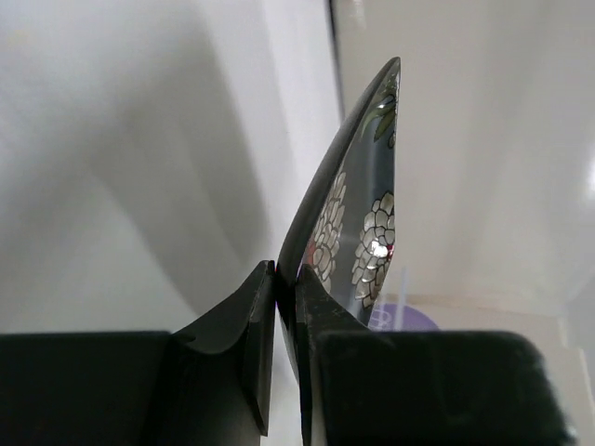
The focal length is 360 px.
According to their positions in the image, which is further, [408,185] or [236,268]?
[408,185]

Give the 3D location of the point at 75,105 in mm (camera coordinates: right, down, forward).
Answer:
(-86, -47, 138)

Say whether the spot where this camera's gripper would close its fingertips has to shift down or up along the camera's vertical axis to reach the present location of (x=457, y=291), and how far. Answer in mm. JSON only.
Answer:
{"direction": "down", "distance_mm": 154}

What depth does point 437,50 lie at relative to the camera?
51.9 cm

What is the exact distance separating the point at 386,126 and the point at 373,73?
0.408 meters

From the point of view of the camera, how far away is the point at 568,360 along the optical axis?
0.866 metres

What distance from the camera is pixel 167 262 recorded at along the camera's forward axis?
19.7 cm

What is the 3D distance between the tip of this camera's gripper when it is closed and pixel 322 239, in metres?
0.043

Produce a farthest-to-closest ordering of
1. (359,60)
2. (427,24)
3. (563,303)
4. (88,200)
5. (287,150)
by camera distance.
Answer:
1. (563,303)
2. (359,60)
3. (427,24)
4. (287,150)
5. (88,200)

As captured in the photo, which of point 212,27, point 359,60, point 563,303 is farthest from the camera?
point 563,303

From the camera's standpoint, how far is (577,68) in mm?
491

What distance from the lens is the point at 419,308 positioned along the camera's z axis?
1048mm

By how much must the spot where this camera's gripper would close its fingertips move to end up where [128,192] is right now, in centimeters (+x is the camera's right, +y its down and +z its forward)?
(-7.3, -3.3, 1.7)

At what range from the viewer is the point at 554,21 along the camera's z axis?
457mm

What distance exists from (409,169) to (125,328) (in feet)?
2.043

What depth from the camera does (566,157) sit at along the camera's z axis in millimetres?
596

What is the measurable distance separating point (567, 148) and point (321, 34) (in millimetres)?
447

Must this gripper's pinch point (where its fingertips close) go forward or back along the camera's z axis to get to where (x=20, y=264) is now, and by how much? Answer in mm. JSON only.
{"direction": "back", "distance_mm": 27}

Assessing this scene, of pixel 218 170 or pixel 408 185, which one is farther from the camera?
pixel 408 185

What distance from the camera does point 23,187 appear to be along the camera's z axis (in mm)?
121

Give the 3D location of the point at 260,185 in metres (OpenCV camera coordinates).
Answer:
(-0.033, -0.036, 0.304)

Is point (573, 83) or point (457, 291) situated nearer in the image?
point (573, 83)

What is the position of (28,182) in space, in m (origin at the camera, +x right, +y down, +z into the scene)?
(-0.093, -0.016, 0.123)

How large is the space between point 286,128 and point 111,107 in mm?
214

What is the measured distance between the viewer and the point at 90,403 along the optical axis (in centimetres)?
3.0

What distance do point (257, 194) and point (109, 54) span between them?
162 mm

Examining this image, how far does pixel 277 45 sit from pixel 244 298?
0.912 ft
